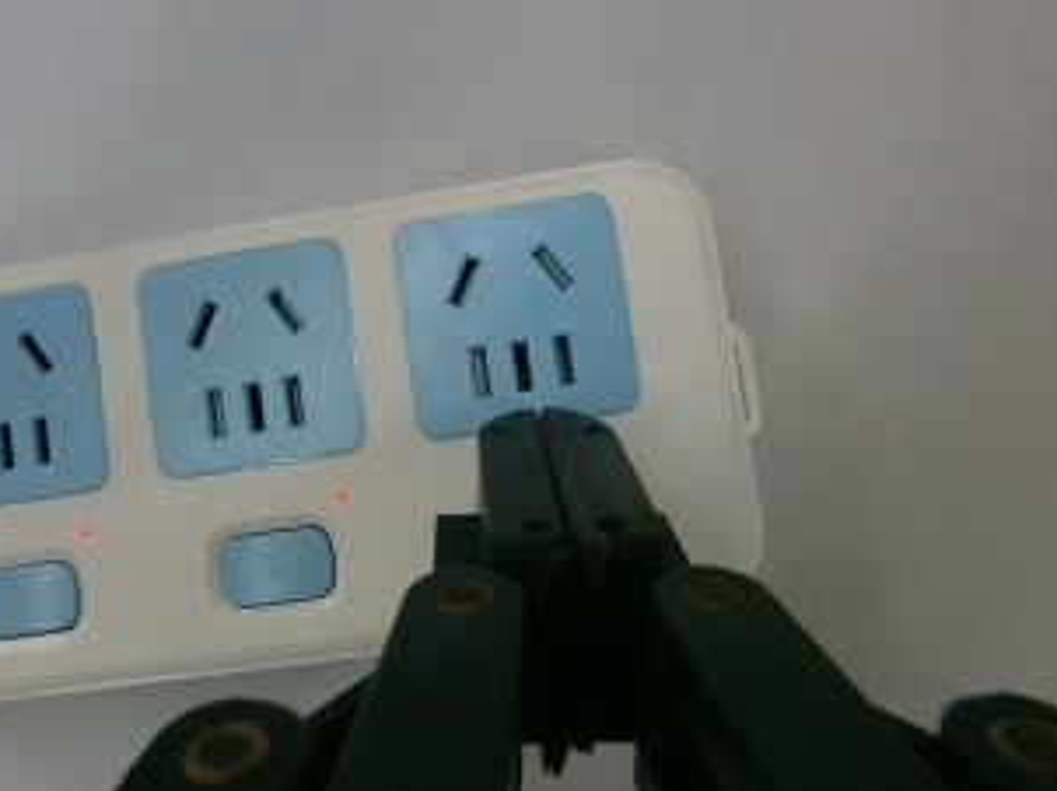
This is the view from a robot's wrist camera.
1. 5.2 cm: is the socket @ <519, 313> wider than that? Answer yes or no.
No.
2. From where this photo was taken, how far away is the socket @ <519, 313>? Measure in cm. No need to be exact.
12 cm.
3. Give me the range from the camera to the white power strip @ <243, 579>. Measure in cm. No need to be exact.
12 cm.
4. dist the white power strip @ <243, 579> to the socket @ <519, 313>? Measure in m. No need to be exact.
0.06 m.
